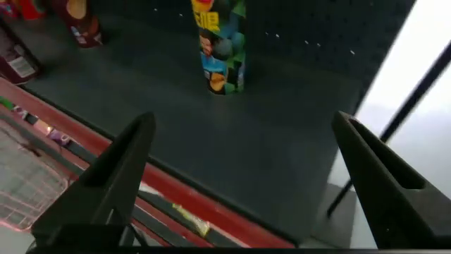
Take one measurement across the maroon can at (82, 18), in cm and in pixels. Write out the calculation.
True span ≈ 5.8 cm
Edges: (67, 28), (91, 13)
Span in pixels = √((91 - 67)² + (28 - 13)²) = 28 px
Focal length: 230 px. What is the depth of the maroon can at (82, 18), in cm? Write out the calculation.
Depth = focal length × true span / span in pixels = 230 × 5.8 / 28 = 47.6 cm
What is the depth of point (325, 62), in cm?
41.5
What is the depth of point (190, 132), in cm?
33.8
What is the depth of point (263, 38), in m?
0.44
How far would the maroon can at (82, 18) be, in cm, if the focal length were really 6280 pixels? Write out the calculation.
Depth = focal length × true span / span in pixels = 6280 × 5.8 / 28 = 1300.9 cm
